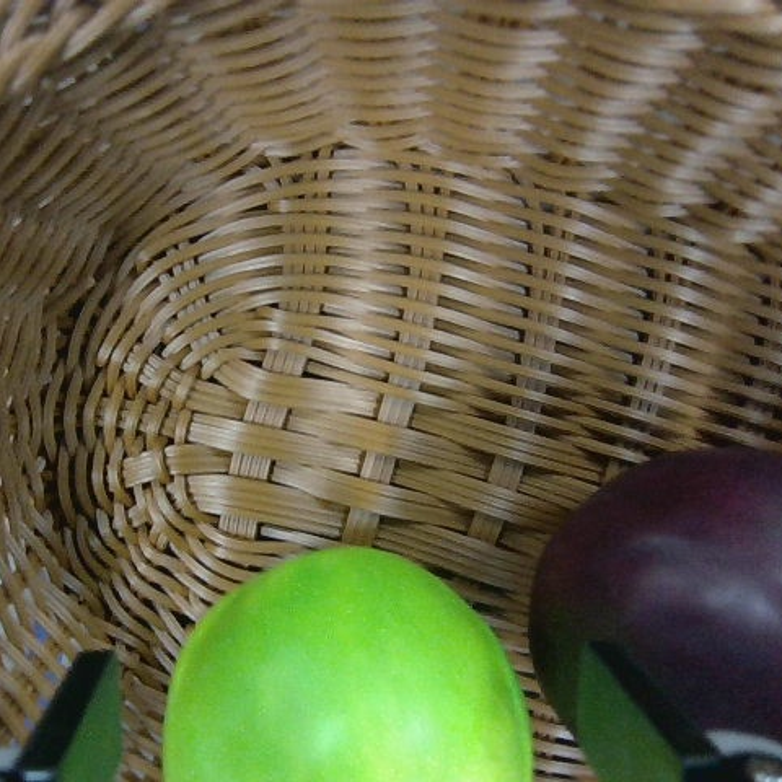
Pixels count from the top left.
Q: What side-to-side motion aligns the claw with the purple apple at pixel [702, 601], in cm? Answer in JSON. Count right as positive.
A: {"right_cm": 6.9}
